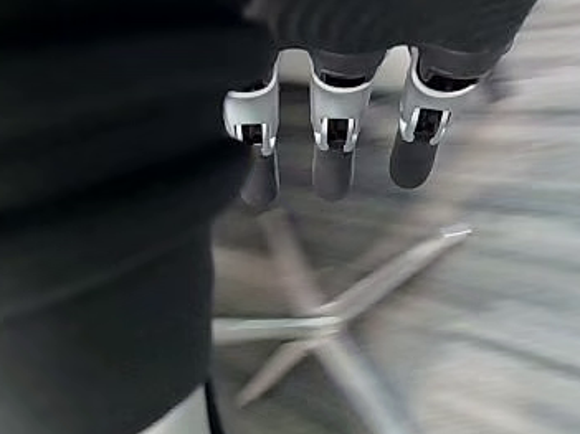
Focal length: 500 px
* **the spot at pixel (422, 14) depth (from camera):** 0.068 m
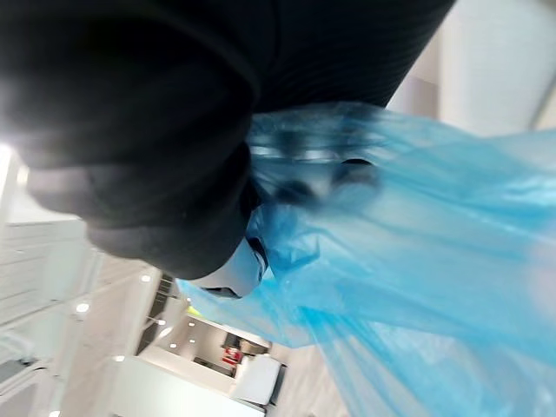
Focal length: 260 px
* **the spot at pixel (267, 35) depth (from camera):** 0.068 m
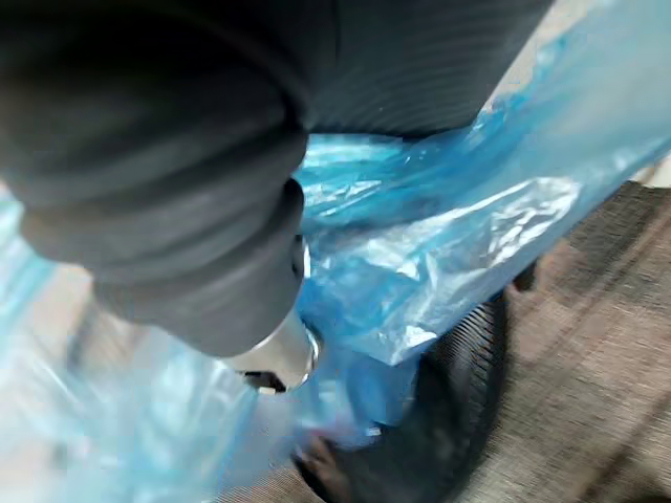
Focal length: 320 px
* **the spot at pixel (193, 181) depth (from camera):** 0.045 m
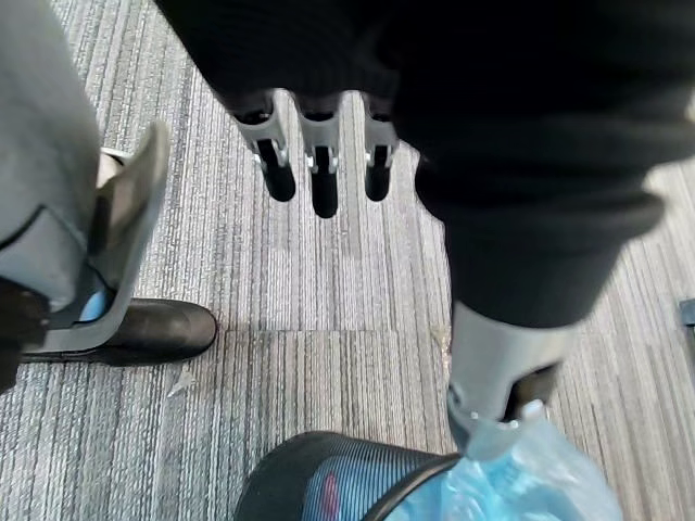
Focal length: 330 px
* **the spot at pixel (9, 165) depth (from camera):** 0.095 m
